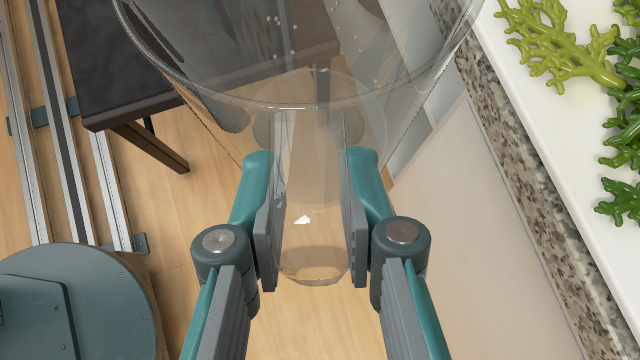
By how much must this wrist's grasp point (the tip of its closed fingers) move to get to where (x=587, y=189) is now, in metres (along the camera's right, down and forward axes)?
(0.143, -0.002, 0.076)

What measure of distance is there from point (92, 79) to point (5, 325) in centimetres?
52.2

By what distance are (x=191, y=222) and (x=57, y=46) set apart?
26.99 inches

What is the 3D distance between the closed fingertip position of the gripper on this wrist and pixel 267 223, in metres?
0.030

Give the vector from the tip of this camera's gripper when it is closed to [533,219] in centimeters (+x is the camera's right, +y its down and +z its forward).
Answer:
(13.0, 1.7, 10.4)

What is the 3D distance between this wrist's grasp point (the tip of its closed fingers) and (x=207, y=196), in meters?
1.011

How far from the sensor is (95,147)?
1.092m

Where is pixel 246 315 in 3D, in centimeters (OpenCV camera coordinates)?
(-1.9, 3.5, 10.3)

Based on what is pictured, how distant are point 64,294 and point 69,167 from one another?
16.80 inches

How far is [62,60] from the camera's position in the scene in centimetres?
119.3

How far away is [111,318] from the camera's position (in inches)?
31.65

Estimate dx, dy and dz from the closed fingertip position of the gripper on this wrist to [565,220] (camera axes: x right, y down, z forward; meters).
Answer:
(0.136, 0.015, 0.082)

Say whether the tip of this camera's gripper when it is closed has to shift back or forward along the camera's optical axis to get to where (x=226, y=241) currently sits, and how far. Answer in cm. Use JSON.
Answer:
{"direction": "back", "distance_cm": 3.5}

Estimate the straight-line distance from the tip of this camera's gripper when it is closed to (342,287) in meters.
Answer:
0.949

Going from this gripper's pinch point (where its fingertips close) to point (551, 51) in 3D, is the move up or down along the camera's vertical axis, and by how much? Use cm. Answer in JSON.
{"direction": "up", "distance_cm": 7.9}

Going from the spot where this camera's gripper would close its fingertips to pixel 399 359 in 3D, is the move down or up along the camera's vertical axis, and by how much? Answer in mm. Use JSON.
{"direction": "down", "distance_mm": 30}

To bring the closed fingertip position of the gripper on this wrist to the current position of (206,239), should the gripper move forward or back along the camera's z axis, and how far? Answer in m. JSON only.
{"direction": "back", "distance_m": 0.034}

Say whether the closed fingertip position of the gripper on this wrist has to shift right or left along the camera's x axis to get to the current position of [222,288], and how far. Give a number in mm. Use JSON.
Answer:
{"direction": "left", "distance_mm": 19}

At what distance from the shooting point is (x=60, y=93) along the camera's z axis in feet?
3.746

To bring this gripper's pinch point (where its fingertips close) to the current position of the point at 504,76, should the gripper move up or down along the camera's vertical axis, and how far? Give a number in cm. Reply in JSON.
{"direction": "up", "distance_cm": 6.6}
